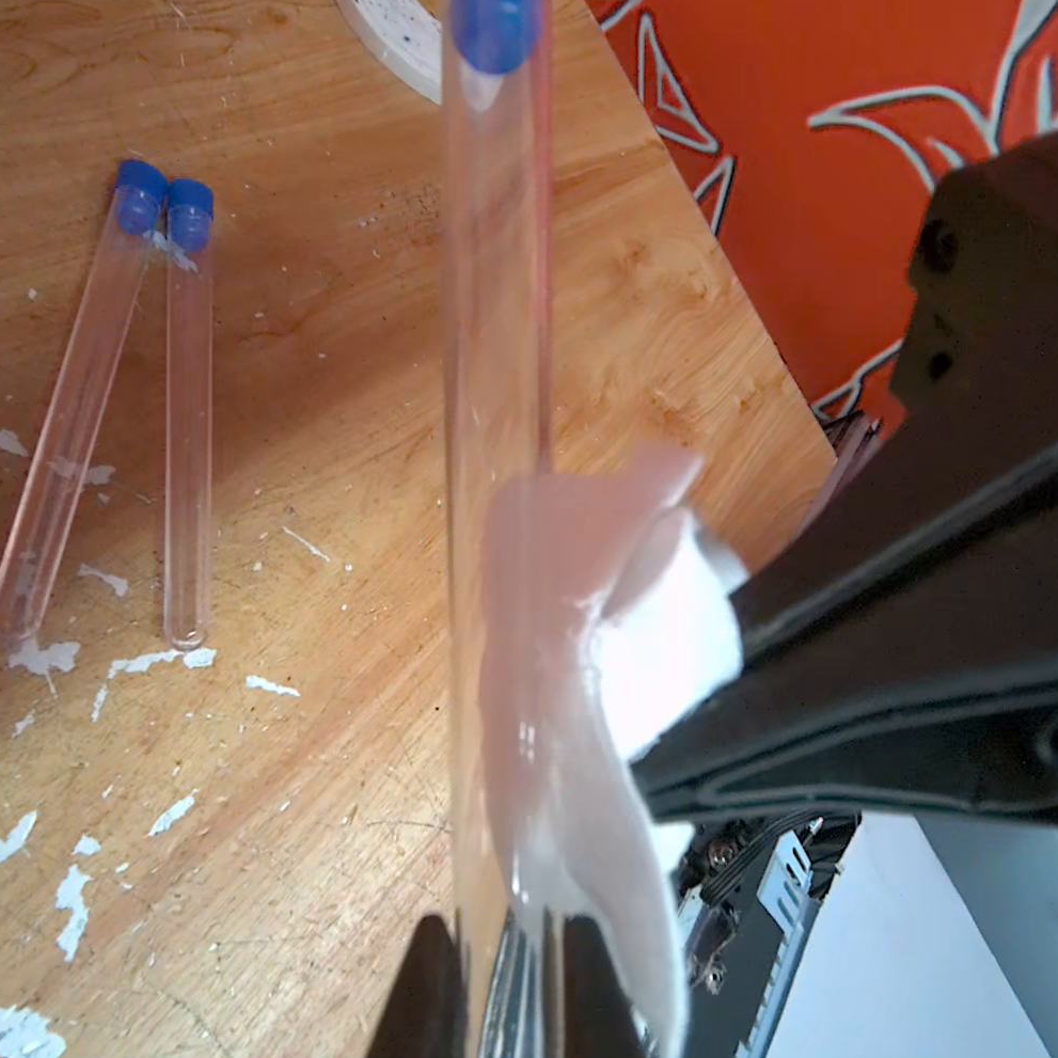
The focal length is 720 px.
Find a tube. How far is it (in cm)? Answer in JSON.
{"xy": [27, 574], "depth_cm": 21.3}
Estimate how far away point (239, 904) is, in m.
0.227
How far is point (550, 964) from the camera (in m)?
0.084
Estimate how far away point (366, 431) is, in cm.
30.1
